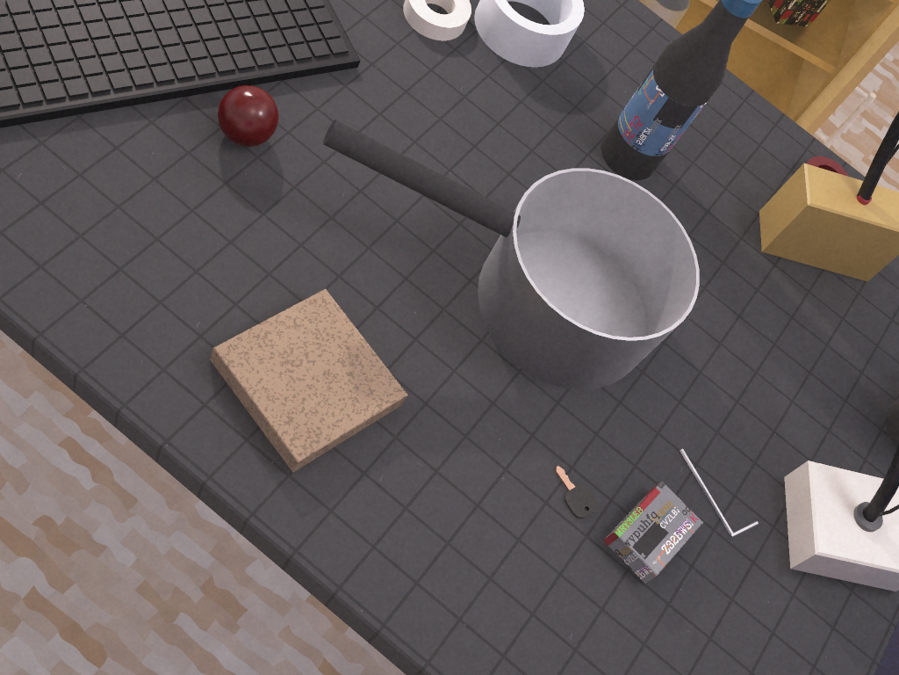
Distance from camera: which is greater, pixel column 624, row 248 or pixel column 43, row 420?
pixel column 43, row 420

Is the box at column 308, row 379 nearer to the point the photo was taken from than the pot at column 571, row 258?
yep

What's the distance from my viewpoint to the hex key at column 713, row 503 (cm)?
100.7 centimetres

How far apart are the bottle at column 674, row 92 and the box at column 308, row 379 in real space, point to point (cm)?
42.6 centimetres

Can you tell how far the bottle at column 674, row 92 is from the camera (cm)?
106.2 centimetres

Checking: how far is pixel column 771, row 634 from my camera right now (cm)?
96.7 centimetres

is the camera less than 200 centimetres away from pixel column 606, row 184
yep

